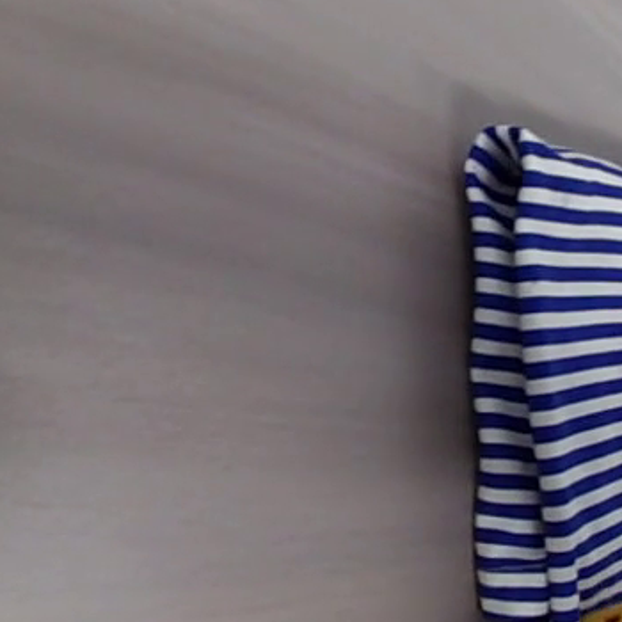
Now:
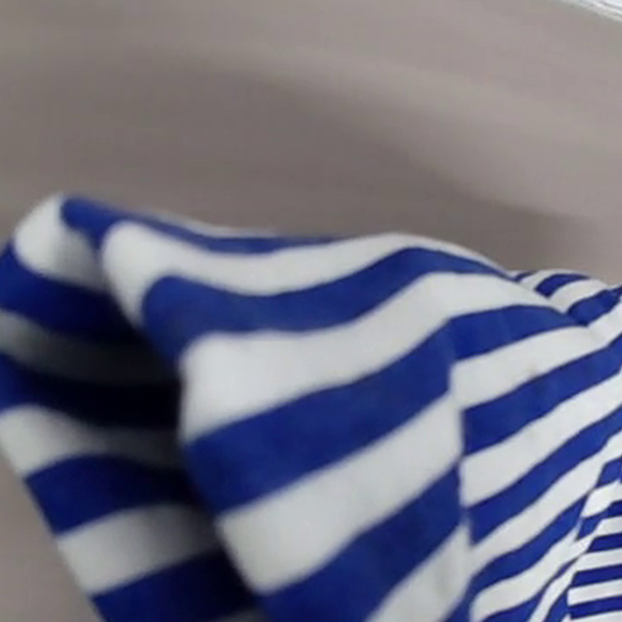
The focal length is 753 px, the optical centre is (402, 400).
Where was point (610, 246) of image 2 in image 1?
[453, 7]
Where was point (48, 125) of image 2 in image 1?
out of view
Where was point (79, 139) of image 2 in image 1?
out of view
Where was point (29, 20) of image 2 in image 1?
out of view
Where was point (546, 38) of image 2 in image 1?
out of view
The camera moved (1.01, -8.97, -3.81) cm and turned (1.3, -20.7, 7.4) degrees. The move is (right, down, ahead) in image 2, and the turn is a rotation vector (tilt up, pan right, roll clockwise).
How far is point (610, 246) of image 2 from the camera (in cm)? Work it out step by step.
Same point in image 1: (453, 7)
Lens distortion: too large to triangulate
Depth ≈ 27.2 cm
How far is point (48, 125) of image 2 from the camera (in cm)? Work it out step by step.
Same point in image 1: out of view, so can't triangulate
Depth ≈ 17.8 cm
